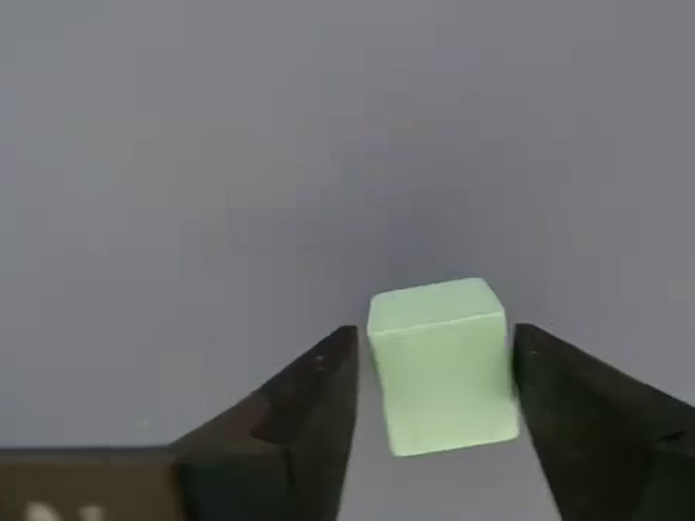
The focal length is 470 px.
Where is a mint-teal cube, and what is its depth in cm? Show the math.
Location: (442, 366)
Edges: (378, 377), (509, 355)
Size in the image = sqrt((509 - 378)^2 + (377 - 355)^2) = 133 px
Actual size: about 2.8 cm
Distance = focal length * actual size / size in the image = 470 * 2.8 / 133 = 9.9 cm
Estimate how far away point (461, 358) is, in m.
0.097
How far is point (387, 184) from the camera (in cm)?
12.9
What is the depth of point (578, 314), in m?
0.139
